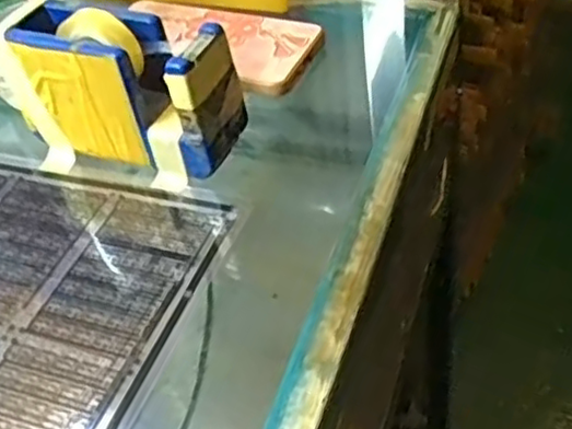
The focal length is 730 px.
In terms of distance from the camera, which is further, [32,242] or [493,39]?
[493,39]

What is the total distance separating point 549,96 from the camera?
1334 millimetres

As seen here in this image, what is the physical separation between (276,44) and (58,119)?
0.513 feet

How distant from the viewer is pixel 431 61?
49.1cm

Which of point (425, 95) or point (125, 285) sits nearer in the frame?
point (125, 285)

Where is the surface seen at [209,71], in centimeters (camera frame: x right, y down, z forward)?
(-4.1, -7.7, 39.3)

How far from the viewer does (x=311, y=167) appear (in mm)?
703

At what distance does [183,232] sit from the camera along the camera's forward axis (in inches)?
15.76

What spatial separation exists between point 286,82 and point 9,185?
0.182 meters

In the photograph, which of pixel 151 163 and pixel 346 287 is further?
pixel 151 163

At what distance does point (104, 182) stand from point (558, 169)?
1120mm

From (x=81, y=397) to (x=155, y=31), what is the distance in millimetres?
200

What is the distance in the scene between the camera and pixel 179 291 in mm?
370

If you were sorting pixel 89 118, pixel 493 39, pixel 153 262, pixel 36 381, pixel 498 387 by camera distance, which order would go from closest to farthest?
pixel 36 381, pixel 153 262, pixel 89 118, pixel 493 39, pixel 498 387

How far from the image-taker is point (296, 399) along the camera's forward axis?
0.328m

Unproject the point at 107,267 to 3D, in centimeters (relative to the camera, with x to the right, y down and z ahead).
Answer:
(-9.3, 2.8, 39.0)

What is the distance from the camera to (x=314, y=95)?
28.50 inches

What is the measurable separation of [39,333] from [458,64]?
0.817 meters

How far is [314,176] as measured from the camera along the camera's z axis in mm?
710

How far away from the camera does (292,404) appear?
32.6 centimetres

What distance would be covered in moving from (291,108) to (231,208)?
1.096ft

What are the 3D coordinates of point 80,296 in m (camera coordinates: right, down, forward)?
(-0.104, 0.041, 0.379)

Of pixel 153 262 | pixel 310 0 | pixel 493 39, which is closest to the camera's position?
pixel 153 262
